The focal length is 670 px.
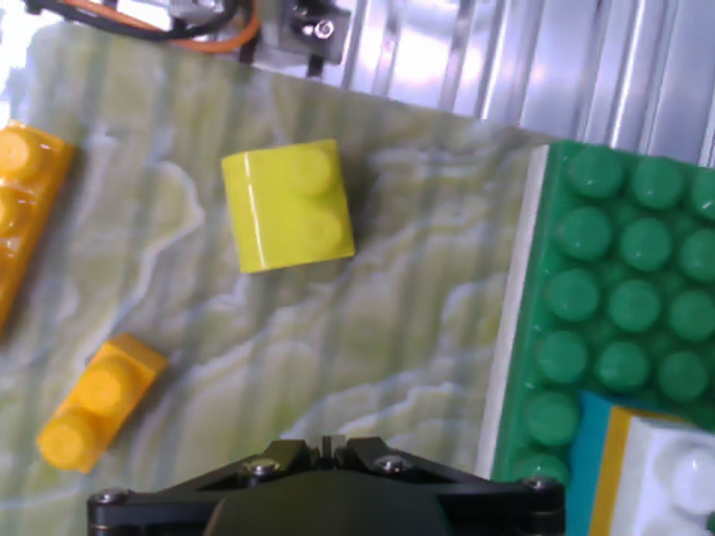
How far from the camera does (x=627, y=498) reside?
0.298 meters

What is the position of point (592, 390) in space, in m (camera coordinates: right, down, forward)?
(0.120, 0.063, 0.351)

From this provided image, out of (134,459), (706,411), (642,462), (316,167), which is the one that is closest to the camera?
(642,462)

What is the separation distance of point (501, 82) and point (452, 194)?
0.072 m

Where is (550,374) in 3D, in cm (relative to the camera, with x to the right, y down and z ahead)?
(9.8, 5.4, 34.5)

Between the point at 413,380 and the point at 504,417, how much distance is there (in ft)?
0.183

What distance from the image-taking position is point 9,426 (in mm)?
376

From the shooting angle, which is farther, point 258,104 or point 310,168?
point 258,104

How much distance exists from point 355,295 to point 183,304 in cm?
9.9

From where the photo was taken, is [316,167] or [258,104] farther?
[258,104]

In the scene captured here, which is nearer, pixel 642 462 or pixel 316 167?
pixel 642 462

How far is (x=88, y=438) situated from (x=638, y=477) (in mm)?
253

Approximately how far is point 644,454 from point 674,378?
7.4 cm

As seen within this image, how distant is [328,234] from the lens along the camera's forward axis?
0.334 m

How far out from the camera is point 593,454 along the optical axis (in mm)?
331

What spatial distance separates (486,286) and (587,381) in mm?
81

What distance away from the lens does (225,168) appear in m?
0.358

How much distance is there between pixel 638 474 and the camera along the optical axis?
0.294m

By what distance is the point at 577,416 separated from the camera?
0.344 m

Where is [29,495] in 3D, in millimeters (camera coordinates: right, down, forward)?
(-186, 129, 379)

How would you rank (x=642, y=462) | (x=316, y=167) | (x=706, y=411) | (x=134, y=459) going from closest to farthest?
(x=642, y=462) < (x=316, y=167) < (x=706, y=411) < (x=134, y=459)

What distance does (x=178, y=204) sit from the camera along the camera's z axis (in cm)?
38.1

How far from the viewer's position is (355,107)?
1.279ft
